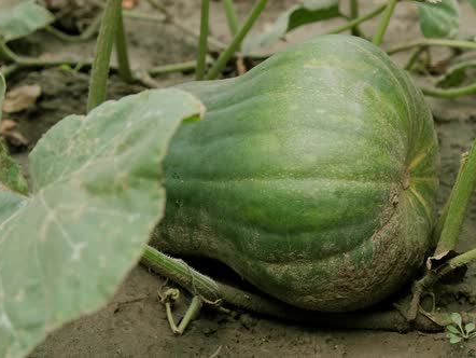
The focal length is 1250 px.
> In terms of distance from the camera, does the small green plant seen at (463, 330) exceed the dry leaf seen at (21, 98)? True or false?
false
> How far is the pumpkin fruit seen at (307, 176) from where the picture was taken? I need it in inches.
39.4 inches
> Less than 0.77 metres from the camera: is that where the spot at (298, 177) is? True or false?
false
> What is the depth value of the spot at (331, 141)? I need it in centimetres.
101.0 centimetres
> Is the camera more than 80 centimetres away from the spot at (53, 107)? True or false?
true
